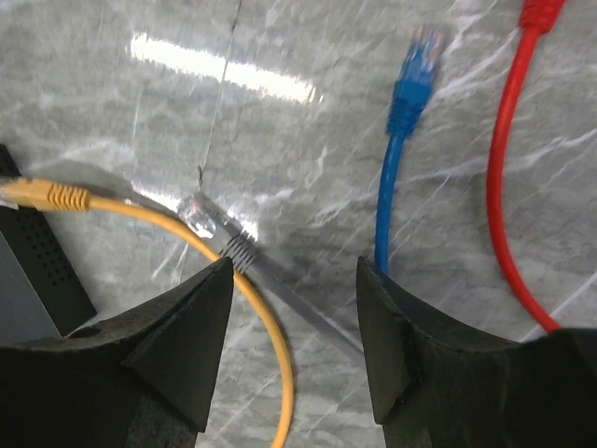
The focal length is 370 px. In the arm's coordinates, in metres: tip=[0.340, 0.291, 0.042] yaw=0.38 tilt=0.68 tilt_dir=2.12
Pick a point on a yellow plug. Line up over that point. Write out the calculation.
Yellow plug: at (42, 195)
Where the gripper would land: (302, 249)
Gap right in the image ~ -0.109 m
Gap up in the image ~ 0.029 m
Image right, in the arm's axes = (cos(yaw), sin(yaw)) = (cos(0.38), sin(0.38)) = (0.929, 0.371)
Image up, in the arm's axes = (-sin(yaw), cos(yaw)) = (-0.371, 0.929)
Move = gap right * image right + gap up * image up = -0.109 * (0.929, 0.371) + 0.029 * (-0.371, 0.929) = (-0.112, -0.013) m
Target = tip + move = (0.340, 0.291) + (-0.112, -0.013) = (0.228, 0.278) m
Distance to move = sqrt((-0.112)**2 + (-0.013)**2) = 0.113 m
Lined up already (within 0.02 m)? 0.113 >= 0.02, so no
